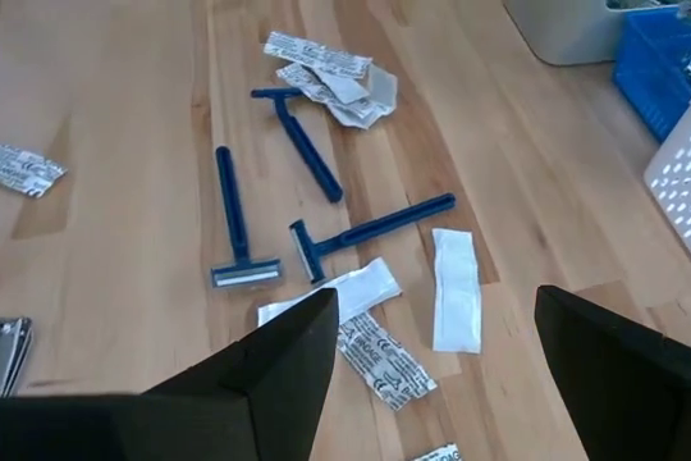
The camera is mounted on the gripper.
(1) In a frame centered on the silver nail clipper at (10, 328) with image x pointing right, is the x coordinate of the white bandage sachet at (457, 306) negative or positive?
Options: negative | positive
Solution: positive
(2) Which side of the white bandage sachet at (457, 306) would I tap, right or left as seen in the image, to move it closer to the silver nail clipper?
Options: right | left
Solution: right
